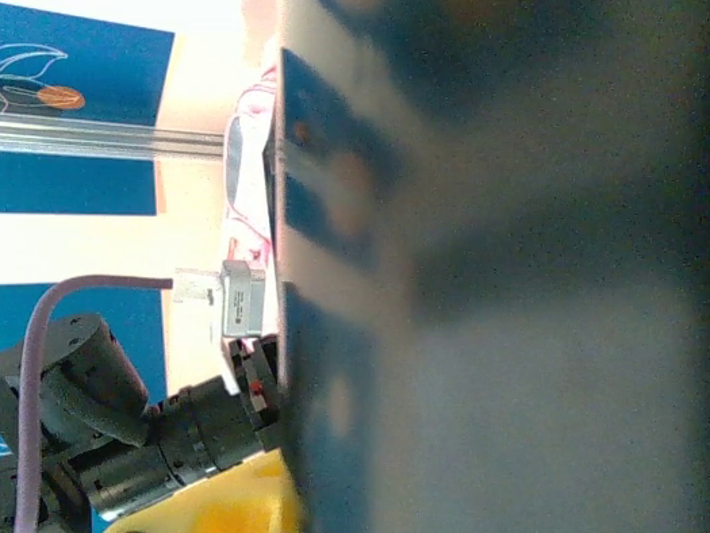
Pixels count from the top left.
farther target (the surface at column 66, row 387, the surface at column 181, row 514): the surface at column 66, row 387
est. distance the surface at column 107, row 375 to the surface at column 66, row 387: 2 centimeters
depth at the surface at column 177, row 79: 76 centimeters
3D distance between the surface at column 260, row 39 and the surface at column 177, row 79: 15 centimeters
proximity winner the surface at column 107, row 375 vs the surface at column 260, row 39: the surface at column 107, row 375
the surface at column 181, row 514 to the surface at column 20, row 210 dist: 88 centimeters
farther of the surface at column 39, row 526 and the surface at column 20, row 210: the surface at column 20, row 210
